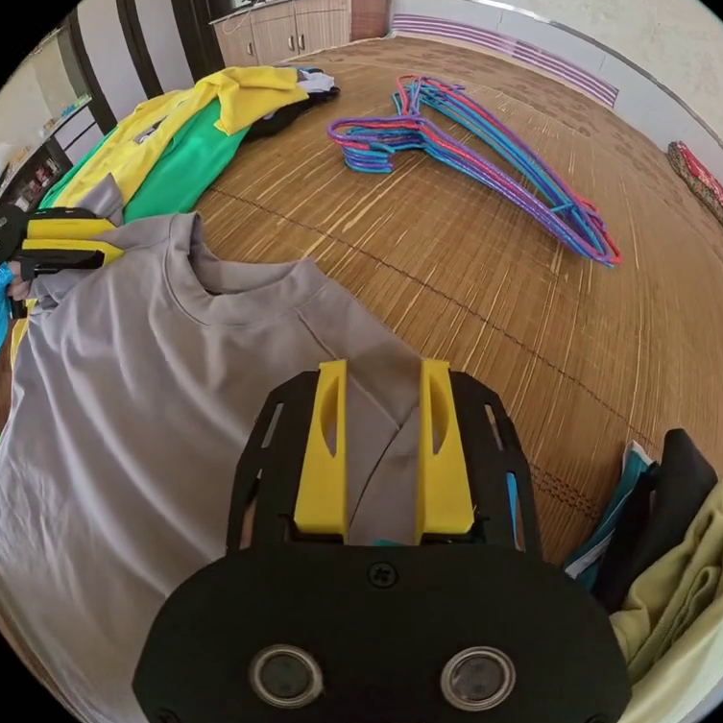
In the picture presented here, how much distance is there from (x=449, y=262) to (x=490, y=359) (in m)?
0.110

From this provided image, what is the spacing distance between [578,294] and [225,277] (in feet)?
1.286

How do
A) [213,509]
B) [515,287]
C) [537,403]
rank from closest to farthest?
[213,509]
[537,403]
[515,287]

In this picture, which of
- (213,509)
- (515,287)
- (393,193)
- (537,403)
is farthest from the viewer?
(393,193)

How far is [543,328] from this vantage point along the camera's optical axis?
0.766 ft

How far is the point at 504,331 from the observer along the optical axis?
0.232m

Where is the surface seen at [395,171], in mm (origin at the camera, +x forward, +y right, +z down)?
(310, 41, -258)

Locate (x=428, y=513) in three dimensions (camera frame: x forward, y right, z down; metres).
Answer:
(0.060, 0.017, 0.039)

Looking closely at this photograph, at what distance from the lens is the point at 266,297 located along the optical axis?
227 mm

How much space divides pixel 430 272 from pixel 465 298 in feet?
0.141

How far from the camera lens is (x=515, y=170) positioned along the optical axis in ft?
1.069

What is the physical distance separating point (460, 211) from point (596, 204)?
1.049 feet

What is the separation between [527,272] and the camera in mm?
257

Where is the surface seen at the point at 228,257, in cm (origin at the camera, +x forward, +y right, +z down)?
(26.4, -14.8, -11.3)

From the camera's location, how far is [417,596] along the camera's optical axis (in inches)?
1.54

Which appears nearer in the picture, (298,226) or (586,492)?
(586,492)

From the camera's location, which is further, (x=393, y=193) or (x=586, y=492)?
(x=393, y=193)

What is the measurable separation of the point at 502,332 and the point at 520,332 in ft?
0.070

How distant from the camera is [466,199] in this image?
0.962ft

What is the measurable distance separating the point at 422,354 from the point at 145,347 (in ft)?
0.866

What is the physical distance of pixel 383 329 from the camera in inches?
8.58

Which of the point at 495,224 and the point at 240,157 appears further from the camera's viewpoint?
the point at 240,157

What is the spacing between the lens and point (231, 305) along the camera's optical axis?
0.226m
